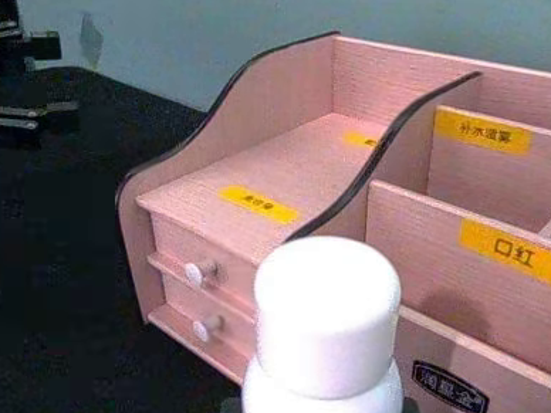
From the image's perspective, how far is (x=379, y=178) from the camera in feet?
0.89

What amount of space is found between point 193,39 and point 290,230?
429 mm

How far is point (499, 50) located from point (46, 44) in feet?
1.03

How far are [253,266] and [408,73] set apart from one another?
177 mm

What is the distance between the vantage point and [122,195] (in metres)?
0.30

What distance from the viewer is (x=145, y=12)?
68.4 centimetres

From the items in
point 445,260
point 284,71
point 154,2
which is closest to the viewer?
point 445,260

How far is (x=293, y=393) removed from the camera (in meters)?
0.12

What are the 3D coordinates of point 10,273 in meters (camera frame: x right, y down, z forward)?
(-0.184, 0.047, 0.390)

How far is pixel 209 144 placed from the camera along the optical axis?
331 millimetres

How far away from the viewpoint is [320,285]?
4.55 inches

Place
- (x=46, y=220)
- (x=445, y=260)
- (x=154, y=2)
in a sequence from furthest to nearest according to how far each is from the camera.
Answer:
(x=154, y=2), (x=46, y=220), (x=445, y=260)

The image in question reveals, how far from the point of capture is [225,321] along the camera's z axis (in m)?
0.30

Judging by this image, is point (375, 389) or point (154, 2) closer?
point (375, 389)

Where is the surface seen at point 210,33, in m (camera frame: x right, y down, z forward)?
(-0.069, -0.185, 0.613)

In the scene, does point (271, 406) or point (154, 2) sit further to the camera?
point (154, 2)

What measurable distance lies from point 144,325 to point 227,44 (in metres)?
0.36

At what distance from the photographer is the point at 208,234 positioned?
0.27 metres

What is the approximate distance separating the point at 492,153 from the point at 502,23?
6.05 inches

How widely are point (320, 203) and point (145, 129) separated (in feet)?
1.23

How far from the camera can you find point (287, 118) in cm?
37.5

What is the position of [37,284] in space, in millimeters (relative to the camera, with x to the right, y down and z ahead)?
(-160, 53, 377)

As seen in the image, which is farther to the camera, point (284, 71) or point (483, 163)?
point (284, 71)
